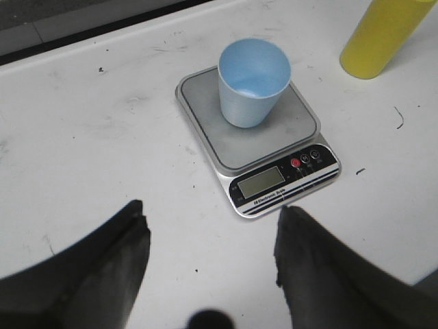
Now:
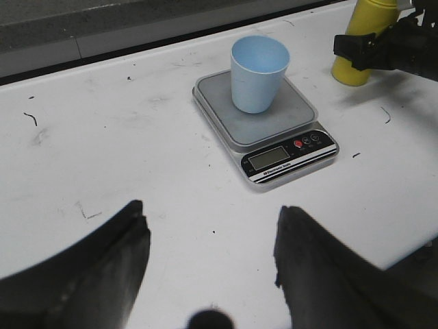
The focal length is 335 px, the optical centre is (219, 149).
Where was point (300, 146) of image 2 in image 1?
[298, 166]
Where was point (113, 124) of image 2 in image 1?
[84, 133]
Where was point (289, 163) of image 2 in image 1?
[283, 189]
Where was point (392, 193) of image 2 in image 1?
[396, 220]
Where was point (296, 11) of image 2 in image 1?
out of view
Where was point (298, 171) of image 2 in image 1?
[293, 198]
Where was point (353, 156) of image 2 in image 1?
[357, 173]
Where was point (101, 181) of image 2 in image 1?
[71, 210]
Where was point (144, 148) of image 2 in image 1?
[120, 165]
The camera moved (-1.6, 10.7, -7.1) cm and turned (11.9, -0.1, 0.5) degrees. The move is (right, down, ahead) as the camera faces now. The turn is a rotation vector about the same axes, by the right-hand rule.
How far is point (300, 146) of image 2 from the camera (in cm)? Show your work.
In image 1: (298, 166)
Lens distortion: small
Without the rotation = (298, 166) rotated by (-11.9, 0.1, -0.5) degrees = (302, 237)
Shift in y = 237 - 146 = 91 px
Pixels from centre = 237 - 149 = 88 px
Depth = (focal length · move down - pixels from centre · move ahead) / shift = (335 · 10.7 - 88 · (-7.1)) / 91 = (3584.5 - (-624.8)) / 91 = 4209.3 / 91 = 46.3 cm
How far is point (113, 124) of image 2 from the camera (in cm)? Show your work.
In image 1: (84, 133)
Lens distortion: small
Without the rotation = (84, 133) rotated by (-11.9, 0.1, -0.5) degrees = (83, 204)
Shift in y = 204 - 124 = 80 px
Pixels from centre = 204 - 149 = 55 px
Depth = (focal length · move down - pixels from centre · move ahead) / shift = (335 · 10.7 - 55 · (-7.1)) / 80 = (3584.5 - (-390.5)) / 80 = 3975 / 80 = 49.7 cm
